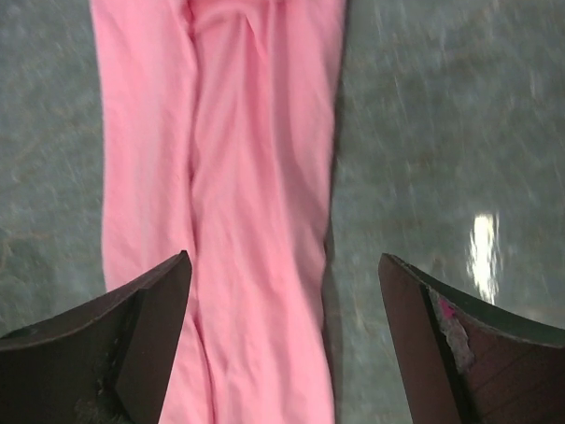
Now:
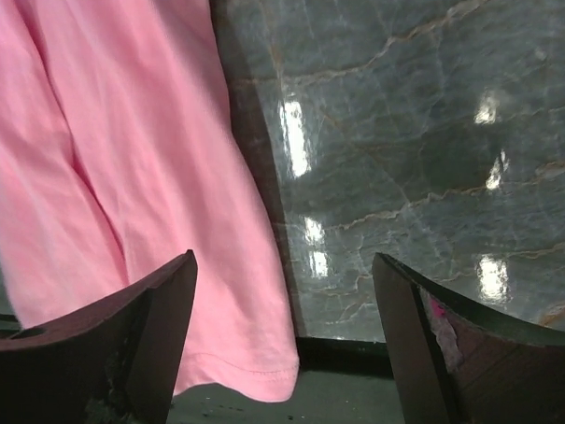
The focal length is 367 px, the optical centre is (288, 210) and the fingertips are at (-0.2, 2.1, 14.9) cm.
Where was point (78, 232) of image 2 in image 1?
[186, 370]
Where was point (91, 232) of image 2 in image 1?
[195, 372]
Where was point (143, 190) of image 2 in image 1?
[248, 361]
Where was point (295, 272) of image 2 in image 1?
out of view
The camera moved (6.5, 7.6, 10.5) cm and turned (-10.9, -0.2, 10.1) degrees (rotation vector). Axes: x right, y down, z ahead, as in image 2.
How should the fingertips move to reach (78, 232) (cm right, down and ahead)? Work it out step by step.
In image 1: (186, 370)
Lens distortion: small
Corrected for the turn = (186, 370) rotated by (10.9, 0.2, -10.1) degrees = (216, 307)
Disparity in x = 216 - 78 = 138 px
Pixels from centre = 216 - 288 = -72 px
Depth = (focal length * move right - pixels from centre * move ahead) / disparity = (367 * 6.5 - (-72) * 10.5) / 138 = (2385.5 - (-756)) / 138 = 3141.5 / 138 = 22.8 cm
Right of the camera: about -13.2 cm
Down from the camera: about 1.3 cm
From the fingertips = (right, down, depth) - fingertips = (-13.2, 1.3, 22.8) - (-0.2, 2.1, 14.9) = (-13.0, -0.8, 7.9) cm
If I closed now, would that point be between the fingertips? no
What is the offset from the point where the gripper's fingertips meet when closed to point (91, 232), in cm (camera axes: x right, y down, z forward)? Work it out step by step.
In image 1: (195, 372)
Lens distortion: small
Corrected for the turn = (195, 372) rotated by (10.9, 0.2, -10.1) degrees = (224, 307)
Disparity in x = 224 - 91 = 133 px
Pixels from centre = 224 - 288 = -64 px
Depth = (focal length * move right - pixels from centre * move ahead) / disparity = (367 * 6.5 - (-64) * 10.5) / 133 = (2385.5 - (-672)) / 133 = 3057.5 / 133 = 23.0 cm
Right of the camera: about -12.5 cm
Down from the camera: about 1.3 cm
From the fingertips = (right, down, depth) - fingertips = (-12.5, 1.3, 23.0) - (-0.2, 2.1, 14.9) = (-12.3, -0.8, 8.1) cm
If I closed now, would that point be between the fingertips? no
